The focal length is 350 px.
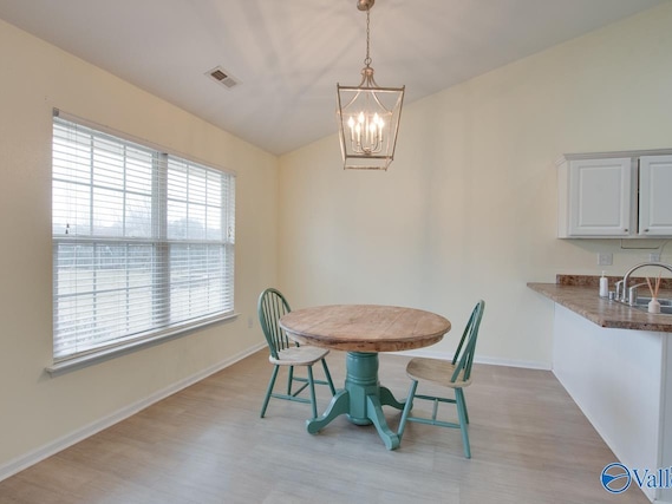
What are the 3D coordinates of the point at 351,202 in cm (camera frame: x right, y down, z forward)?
(18, -59, 419)

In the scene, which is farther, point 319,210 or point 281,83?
point 319,210

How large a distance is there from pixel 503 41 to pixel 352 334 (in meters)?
2.99

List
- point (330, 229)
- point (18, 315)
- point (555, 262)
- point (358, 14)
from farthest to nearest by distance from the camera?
point (330, 229), point (555, 262), point (358, 14), point (18, 315)

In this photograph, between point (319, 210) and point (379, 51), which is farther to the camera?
point (319, 210)

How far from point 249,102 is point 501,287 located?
3080 millimetres

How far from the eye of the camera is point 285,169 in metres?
4.52

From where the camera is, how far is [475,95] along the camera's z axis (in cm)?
372

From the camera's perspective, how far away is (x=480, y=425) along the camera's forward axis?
7.92 ft

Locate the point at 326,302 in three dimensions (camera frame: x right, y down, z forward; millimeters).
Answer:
(-115, 629, 4340)

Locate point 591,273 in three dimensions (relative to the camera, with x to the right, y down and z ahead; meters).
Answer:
(2.48, 0.21, 3.40)

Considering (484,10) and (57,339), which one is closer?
(57,339)

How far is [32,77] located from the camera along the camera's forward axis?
1945 mm

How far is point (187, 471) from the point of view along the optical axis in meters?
1.91

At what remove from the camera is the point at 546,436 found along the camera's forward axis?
2.28 metres

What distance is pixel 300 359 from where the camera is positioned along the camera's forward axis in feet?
7.99

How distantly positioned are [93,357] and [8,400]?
1.44 ft

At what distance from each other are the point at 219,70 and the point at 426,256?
2.68 meters

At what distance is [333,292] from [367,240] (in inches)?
30.3

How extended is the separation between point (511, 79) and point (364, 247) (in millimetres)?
2320

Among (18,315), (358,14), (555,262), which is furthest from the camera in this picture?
(555,262)

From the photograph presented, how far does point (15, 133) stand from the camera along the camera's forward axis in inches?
74.0

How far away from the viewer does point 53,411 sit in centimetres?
207
